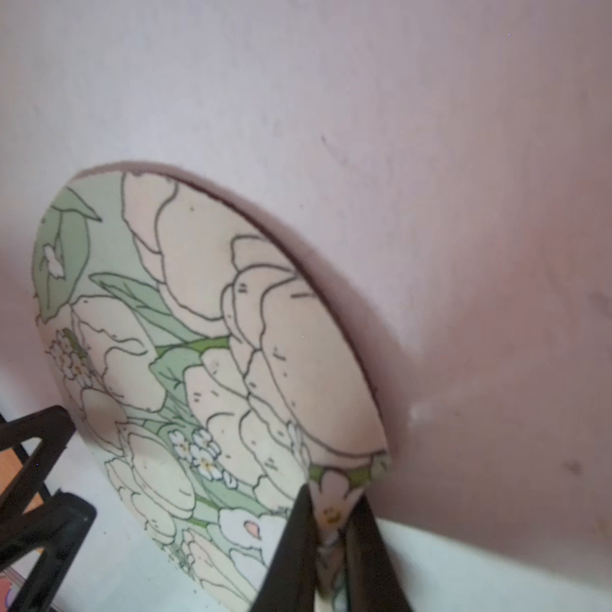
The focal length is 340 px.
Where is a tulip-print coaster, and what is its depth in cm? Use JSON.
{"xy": [209, 375], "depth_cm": 10.1}
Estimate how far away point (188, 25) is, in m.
0.067
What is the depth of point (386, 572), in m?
0.064
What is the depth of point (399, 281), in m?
0.066
